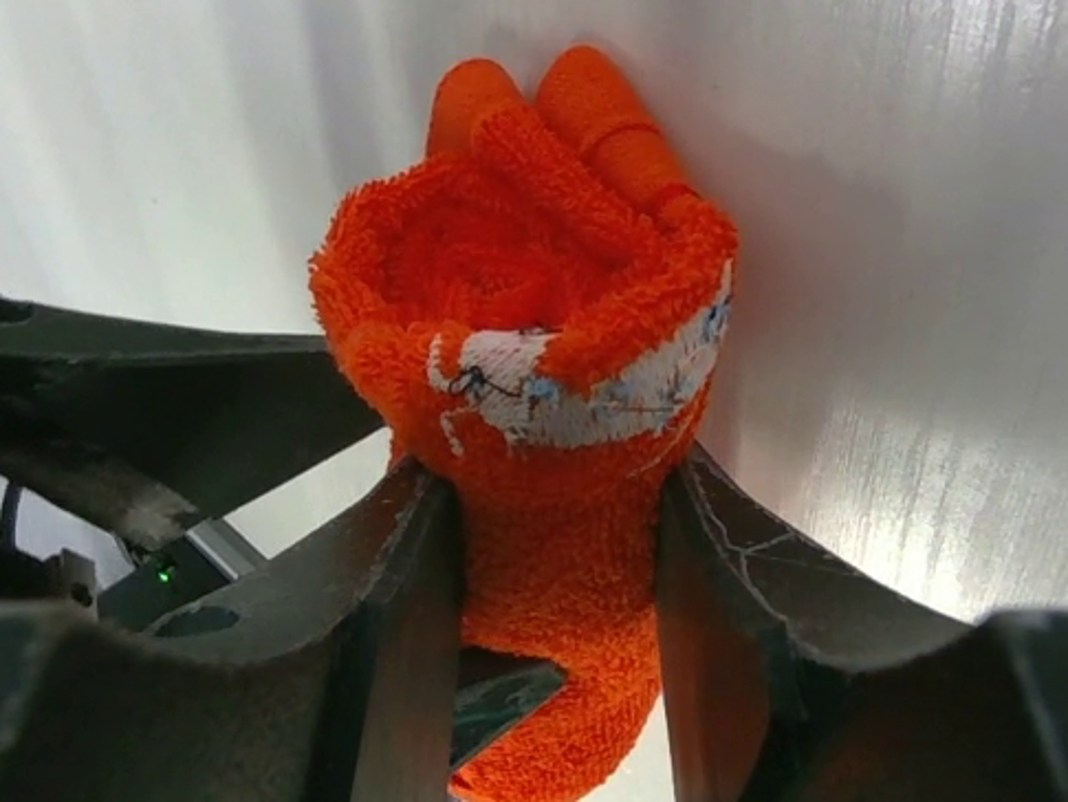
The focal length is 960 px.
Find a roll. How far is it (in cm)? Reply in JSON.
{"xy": [531, 272], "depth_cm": 13.2}
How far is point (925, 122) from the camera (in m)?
0.108
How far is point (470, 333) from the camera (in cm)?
11.2
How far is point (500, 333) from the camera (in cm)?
11.1
